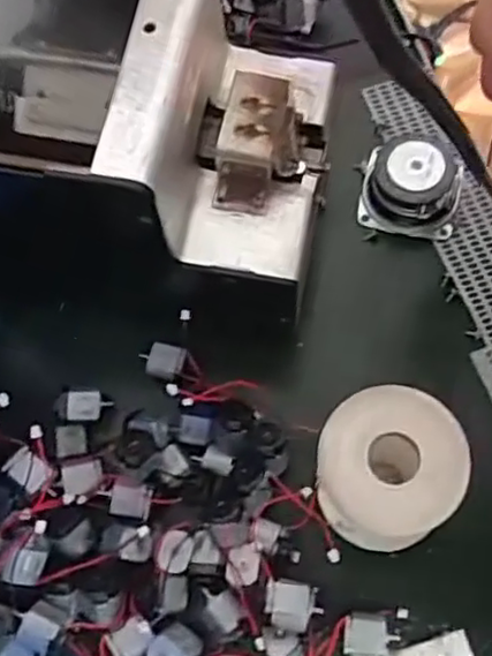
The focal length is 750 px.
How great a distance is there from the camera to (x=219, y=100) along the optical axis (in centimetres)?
36.3

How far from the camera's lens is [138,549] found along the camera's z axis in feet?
1.13

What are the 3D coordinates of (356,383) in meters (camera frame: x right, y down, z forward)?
(0.065, 0.032, 0.432)

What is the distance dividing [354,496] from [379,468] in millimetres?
16

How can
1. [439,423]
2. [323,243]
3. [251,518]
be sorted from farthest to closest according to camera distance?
[323,243], [251,518], [439,423]

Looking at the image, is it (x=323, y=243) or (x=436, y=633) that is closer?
(x=436, y=633)

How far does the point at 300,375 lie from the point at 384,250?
0.283 feet

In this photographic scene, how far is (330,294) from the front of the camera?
428mm

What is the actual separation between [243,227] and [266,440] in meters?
0.10

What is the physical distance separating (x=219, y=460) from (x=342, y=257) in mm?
139

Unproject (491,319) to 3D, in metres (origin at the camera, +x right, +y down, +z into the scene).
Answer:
(0.132, -0.004, 0.395)

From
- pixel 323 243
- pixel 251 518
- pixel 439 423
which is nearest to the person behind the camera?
pixel 439 423

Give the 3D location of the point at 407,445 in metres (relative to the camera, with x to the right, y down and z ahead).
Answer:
(0.069, 0.050, 0.315)

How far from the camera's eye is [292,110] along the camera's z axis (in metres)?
0.35

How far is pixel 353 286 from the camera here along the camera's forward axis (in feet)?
1.40

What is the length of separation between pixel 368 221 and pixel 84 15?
0.18 metres

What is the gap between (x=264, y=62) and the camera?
1.206ft

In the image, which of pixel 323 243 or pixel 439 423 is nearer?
pixel 439 423

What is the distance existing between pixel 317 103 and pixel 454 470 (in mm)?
184

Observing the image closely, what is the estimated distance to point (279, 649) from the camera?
32.4cm

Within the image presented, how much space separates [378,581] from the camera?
1.166 feet

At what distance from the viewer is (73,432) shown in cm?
37.7
